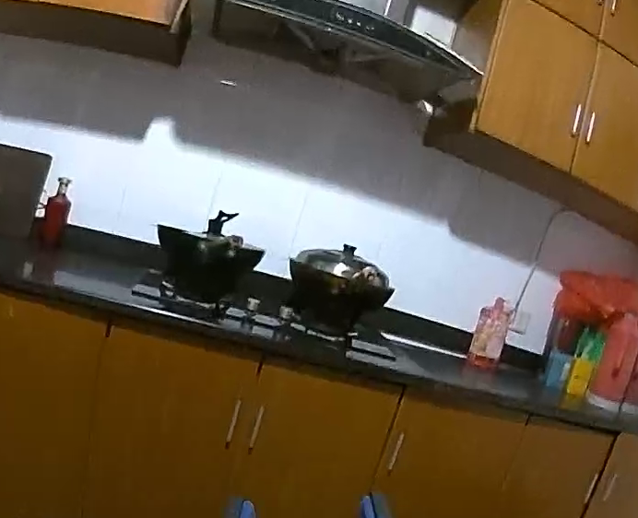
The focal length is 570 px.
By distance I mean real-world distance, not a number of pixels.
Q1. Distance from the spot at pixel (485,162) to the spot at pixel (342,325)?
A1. Estimated: 2.7 ft.

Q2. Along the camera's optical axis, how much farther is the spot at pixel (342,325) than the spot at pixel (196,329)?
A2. 1.1 ft behind.

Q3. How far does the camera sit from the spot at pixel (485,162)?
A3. That's 6.4 ft.

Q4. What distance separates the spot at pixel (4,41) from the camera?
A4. The depth is 5.5 ft.

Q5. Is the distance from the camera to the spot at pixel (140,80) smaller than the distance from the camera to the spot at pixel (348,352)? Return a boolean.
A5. false

